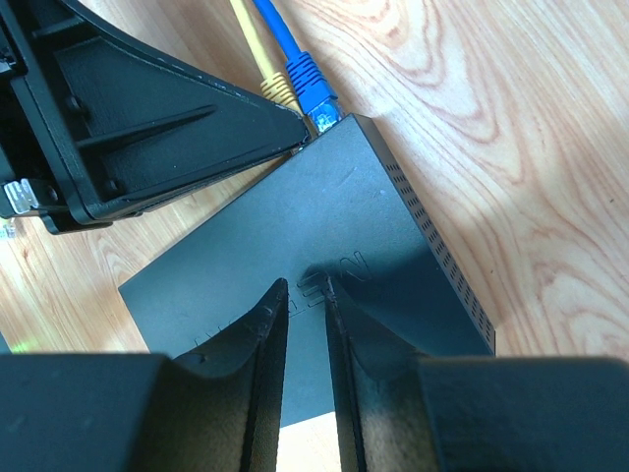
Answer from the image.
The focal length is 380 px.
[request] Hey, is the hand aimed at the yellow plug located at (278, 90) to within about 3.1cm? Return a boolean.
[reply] False
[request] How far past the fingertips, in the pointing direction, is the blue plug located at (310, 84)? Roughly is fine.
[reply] 6cm.
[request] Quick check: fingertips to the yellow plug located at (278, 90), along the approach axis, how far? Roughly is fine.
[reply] 6cm.
